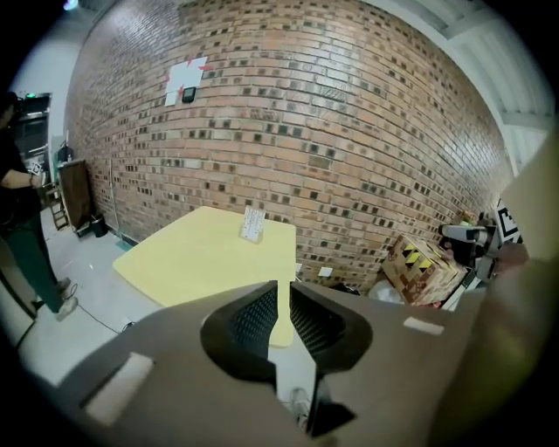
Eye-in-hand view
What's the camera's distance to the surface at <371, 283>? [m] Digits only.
0.956

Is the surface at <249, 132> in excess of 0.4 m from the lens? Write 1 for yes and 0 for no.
1

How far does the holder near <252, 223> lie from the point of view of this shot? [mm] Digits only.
537

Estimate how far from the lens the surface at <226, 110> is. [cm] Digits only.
54.7

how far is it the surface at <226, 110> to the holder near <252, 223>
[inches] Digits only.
24.4

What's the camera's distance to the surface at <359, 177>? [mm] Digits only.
639

